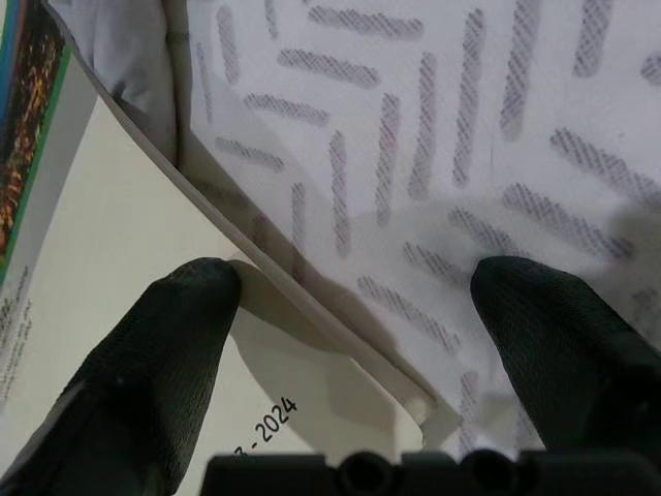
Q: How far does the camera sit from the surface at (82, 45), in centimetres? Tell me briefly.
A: The distance from the camera to the surface at (82, 45) is 13.6 cm.
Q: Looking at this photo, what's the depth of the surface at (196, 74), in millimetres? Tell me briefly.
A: The camera is separated from the surface at (196, 74) by 135 mm.
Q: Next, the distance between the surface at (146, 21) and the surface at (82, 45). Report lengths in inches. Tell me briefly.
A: As the crow flies, the surface at (146, 21) to the surface at (82, 45) is 0.9 in.
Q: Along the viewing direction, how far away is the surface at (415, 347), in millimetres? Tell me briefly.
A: Seen from the camera, the surface at (415, 347) lies at a depth of 107 mm.
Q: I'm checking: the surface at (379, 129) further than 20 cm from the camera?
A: No
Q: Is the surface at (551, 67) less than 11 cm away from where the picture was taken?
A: Yes
